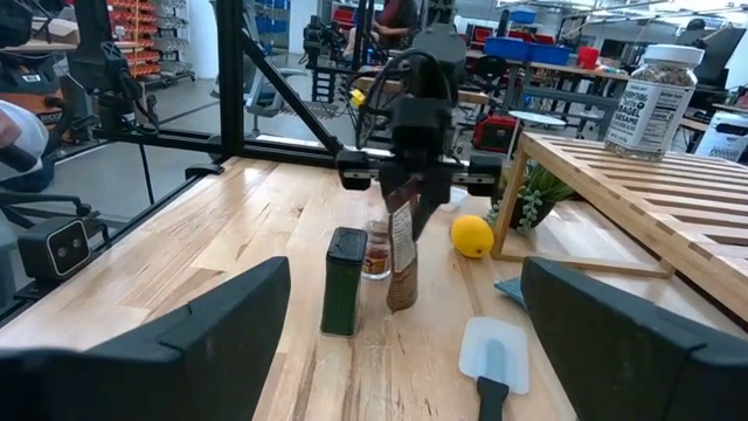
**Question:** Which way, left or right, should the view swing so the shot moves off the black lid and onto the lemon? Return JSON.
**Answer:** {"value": "right"}

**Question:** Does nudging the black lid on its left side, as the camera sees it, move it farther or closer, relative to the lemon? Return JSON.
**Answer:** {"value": "closer"}

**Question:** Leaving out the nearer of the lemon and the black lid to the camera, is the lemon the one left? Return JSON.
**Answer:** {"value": "yes"}

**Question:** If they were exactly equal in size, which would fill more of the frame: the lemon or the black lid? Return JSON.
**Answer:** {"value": "the black lid"}

